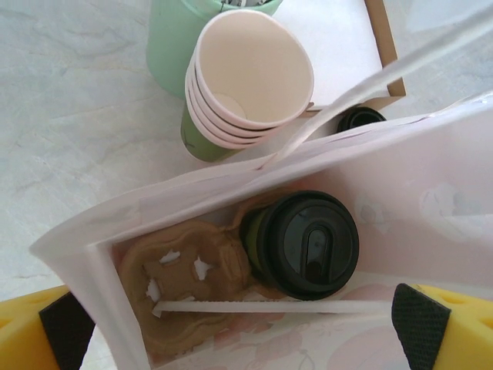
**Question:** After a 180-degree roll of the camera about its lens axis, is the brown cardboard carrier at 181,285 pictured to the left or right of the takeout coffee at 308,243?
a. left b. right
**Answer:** b. right

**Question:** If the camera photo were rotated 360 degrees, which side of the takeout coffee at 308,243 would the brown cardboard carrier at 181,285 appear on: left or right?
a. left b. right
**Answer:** a. left

